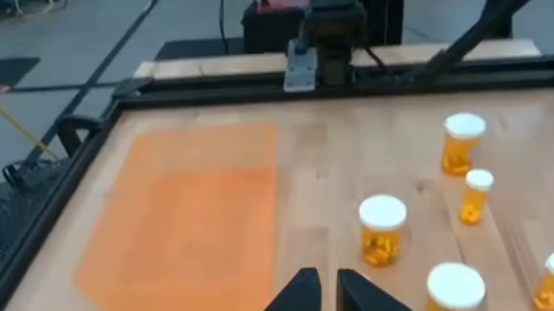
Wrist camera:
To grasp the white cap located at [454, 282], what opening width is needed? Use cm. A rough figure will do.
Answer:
I'd say 4 centimeters.
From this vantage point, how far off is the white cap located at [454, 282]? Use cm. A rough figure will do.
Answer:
36 centimeters.
